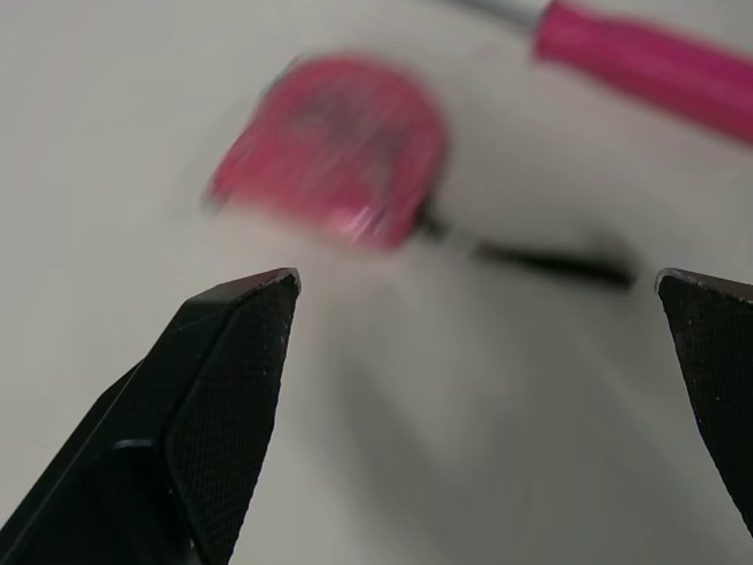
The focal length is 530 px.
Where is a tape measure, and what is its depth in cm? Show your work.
Position in the image: (338, 152)
Opposite edges: (310, 226), (360, 55)
Apparent span = √((360 − 310)² + (226 − 55)²) = 178 px
Physical span ≈ 5.5 cm
Distance = focal length × physical span ÷ apparent span = 530 × 5.5 ÷ 178 = 16.4 cm
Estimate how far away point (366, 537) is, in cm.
12.0
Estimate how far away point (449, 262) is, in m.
0.152
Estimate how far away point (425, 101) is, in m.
0.157
